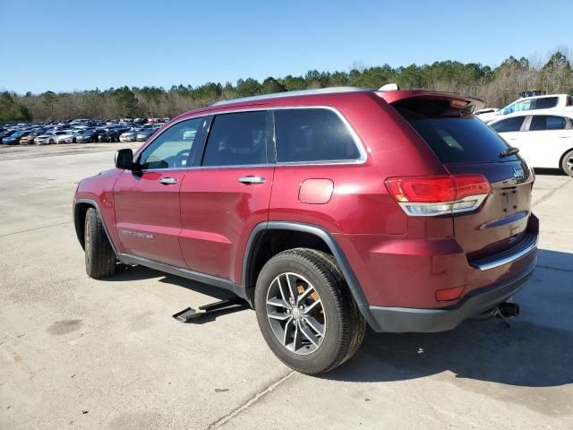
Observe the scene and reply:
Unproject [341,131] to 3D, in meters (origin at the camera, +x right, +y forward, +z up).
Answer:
(0.34, 2.94, 0.52)

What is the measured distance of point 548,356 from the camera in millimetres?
3219

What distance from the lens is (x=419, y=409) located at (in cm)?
270

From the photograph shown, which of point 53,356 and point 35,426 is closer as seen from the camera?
point 35,426

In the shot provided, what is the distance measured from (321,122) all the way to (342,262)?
3.06ft

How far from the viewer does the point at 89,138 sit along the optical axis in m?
50.8

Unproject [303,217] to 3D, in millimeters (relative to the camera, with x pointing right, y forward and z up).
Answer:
(102, 2906, -14)

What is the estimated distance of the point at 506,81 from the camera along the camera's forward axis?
5953 centimetres

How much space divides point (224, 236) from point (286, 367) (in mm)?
1033

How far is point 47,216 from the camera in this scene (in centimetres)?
909

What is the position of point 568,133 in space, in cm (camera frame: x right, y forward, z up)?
(670, 1122, 194)

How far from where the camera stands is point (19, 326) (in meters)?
4.05

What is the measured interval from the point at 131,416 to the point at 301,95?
2285mm

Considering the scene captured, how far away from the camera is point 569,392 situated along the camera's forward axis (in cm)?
280

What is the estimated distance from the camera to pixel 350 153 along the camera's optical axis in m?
2.84

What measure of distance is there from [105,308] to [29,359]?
952 mm

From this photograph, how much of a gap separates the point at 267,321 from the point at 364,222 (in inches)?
42.6

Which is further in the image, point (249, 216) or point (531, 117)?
point (531, 117)

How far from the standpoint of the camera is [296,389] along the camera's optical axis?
9.70ft

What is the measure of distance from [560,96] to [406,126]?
63.8 ft

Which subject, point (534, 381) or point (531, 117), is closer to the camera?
point (534, 381)

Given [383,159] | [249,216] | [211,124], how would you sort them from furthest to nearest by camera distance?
1. [211,124]
2. [249,216]
3. [383,159]

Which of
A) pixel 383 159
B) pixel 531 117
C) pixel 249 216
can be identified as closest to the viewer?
pixel 383 159
